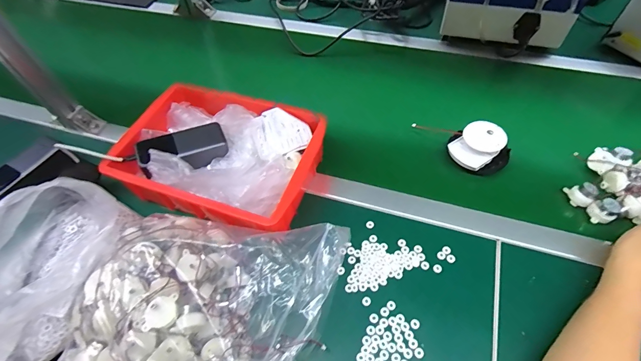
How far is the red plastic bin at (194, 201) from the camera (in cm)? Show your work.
Edges: (123, 134), (314, 175)
True span ≈ 30.5 cm
Apparent span = sqrt((314 - 123)^2 + (175 - 134)^2) = 195 px
Focal length ≈ 330 px
Depth = focal length * true span / apparent span = 330 * 30.5 / 195 = 51.6 cm
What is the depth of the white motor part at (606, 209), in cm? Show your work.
Edges: (585, 210), (622, 210)
True span ≈ 5.2 cm
Apparent span = 622 - 585 = 37 px
Depth = focal length * true span / apparent span = 330 * 5.2 / 37 = 46.4 cm
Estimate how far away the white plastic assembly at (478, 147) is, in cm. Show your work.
Edges: (446, 149), (510, 149)
True span ≈ 10.4 cm
Apparent span = 510 - 446 = 64 px
Depth = focal length * true span / apparent span = 330 * 10.4 / 64 = 53.6 cm
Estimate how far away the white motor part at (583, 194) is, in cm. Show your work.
Edges: (562, 191), (599, 191)
True span ≈ 5.4 cm
Apparent span = 599 - 562 = 37 px
Depth = focal length * true span / apparent span = 330 * 5.4 / 37 = 48.2 cm
